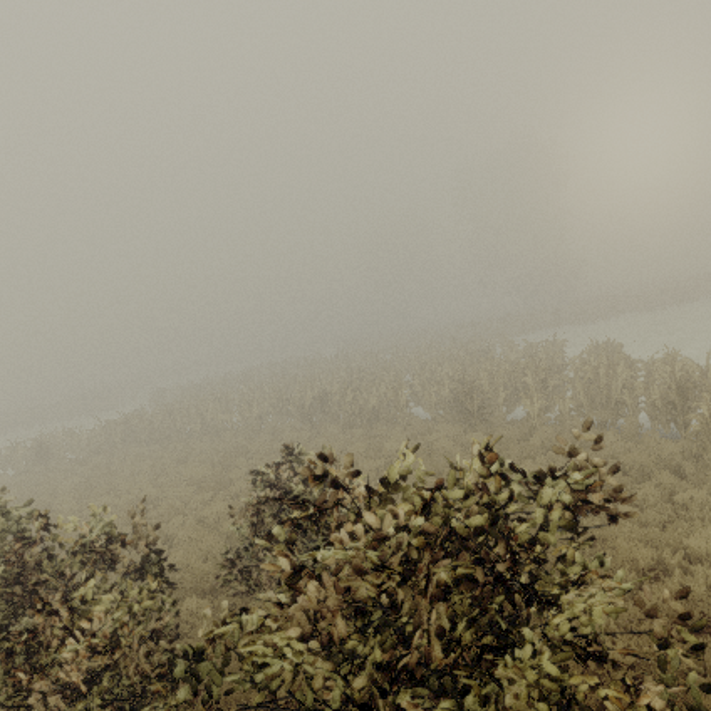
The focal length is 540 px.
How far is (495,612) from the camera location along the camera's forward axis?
3823 millimetres

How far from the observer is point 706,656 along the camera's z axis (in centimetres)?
587

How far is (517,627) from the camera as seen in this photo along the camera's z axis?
457 centimetres

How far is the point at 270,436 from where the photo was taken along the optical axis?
2179 cm

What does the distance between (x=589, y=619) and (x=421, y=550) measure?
1.26m

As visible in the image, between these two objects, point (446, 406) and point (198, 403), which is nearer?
point (446, 406)

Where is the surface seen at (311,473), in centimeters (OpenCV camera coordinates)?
(-36, 98, 439)

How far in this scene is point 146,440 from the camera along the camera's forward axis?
27.6 meters

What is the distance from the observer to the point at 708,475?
10108 mm

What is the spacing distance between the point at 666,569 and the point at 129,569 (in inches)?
316

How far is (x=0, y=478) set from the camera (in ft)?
80.8

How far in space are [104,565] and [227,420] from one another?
18759 mm

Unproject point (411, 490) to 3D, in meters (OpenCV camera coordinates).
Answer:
(0.48, 1.15, 4.50)

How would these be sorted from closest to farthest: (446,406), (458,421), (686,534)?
(686,534)
(458,421)
(446,406)

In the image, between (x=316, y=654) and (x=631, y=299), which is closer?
(x=316, y=654)

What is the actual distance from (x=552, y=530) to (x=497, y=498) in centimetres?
57

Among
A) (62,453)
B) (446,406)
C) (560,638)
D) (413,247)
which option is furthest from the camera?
(413,247)

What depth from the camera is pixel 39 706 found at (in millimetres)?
5086

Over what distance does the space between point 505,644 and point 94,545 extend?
17.6ft

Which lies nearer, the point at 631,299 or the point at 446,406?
the point at 446,406
